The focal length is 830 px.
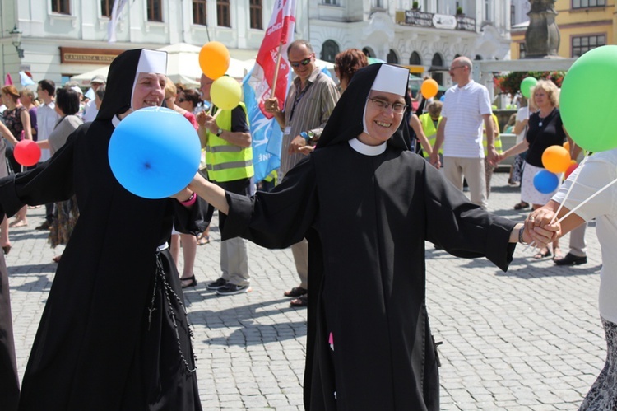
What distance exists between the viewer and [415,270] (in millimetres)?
3492

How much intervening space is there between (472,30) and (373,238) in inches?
2212

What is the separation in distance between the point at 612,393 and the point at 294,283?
15.5 ft

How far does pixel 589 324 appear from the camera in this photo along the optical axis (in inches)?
256

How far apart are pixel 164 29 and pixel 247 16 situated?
5.36m

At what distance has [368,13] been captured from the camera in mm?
49062

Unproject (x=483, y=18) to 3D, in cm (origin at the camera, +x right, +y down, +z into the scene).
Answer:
(1252, -1337, 5934)

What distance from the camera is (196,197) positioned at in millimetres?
3639

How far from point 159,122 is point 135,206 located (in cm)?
79

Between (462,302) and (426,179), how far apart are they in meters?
4.00

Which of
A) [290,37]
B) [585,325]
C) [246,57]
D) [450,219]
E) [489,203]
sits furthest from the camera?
[246,57]

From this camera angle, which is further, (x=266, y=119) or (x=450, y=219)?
(x=266, y=119)

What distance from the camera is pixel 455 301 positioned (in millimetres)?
7406

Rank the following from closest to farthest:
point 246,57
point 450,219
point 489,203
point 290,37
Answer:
point 450,219 < point 290,37 < point 489,203 < point 246,57

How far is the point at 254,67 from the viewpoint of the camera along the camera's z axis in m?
8.45

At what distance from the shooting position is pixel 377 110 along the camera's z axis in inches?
140

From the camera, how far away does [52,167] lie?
395 centimetres

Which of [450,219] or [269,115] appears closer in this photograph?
[450,219]

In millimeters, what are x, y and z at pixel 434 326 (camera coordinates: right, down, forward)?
(1001, 959, 6570)

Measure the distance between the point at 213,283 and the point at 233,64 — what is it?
45.2ft

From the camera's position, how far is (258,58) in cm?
832

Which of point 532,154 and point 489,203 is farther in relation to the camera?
point 489,203

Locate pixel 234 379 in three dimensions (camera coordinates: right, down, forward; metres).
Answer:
(-0.48, 1.12, 5.36)
